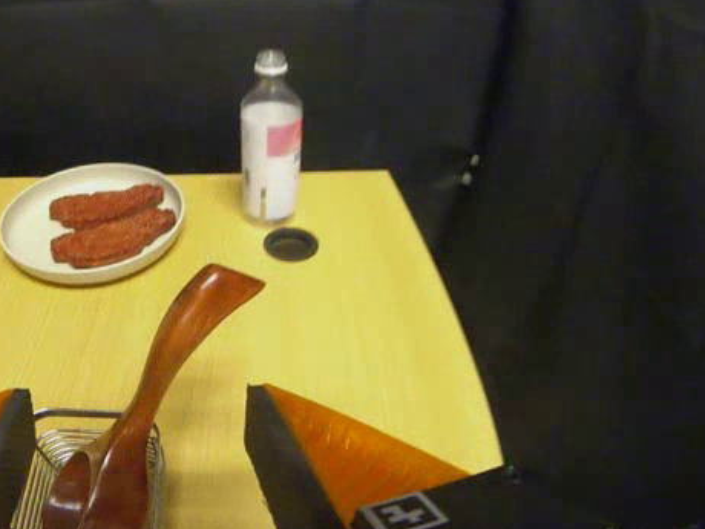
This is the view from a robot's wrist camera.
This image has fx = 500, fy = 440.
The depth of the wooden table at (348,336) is 398 mm.
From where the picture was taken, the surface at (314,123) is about 711 mm away.
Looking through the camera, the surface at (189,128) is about 651 mm away.
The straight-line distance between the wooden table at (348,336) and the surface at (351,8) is 505 mm.
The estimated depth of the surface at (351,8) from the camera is 609 mm.
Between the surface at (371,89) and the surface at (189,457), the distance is 617 mm.
